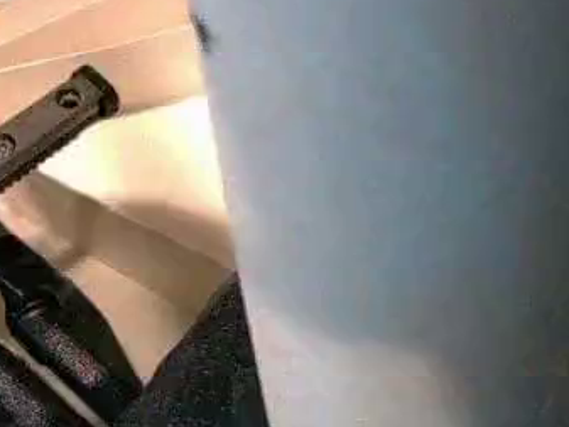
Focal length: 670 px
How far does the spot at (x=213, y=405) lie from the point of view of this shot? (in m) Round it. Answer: 0.08 metres
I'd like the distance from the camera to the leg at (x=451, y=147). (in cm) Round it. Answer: 4 centimetres
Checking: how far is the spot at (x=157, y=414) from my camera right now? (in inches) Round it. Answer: 3 inches
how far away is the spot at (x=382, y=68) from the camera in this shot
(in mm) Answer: 40 millimetres
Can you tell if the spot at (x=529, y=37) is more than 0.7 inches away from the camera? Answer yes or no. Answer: yes
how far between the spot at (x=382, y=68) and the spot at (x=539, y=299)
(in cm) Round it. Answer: 2 centimetres
